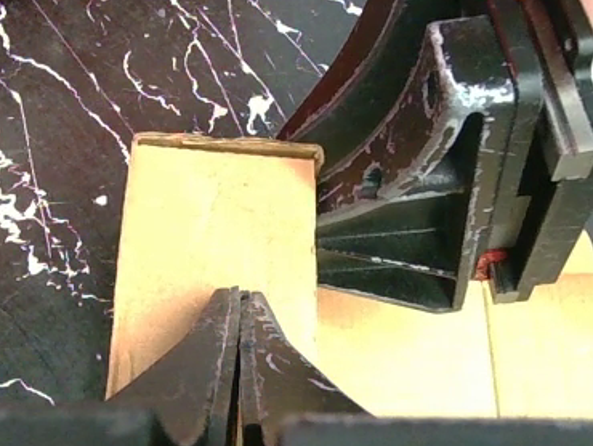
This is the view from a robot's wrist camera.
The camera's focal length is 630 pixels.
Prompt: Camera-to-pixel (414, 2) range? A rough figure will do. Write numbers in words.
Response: Fifteen centimetres

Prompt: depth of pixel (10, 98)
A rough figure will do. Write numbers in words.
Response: Twenty-six centimetres

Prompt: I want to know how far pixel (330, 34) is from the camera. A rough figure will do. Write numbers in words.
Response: Thirty-one centimetres

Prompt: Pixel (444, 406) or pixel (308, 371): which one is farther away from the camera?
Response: Pixel (444, 406)

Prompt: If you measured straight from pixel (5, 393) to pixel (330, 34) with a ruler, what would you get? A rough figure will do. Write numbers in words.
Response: Twenty-one centimetres

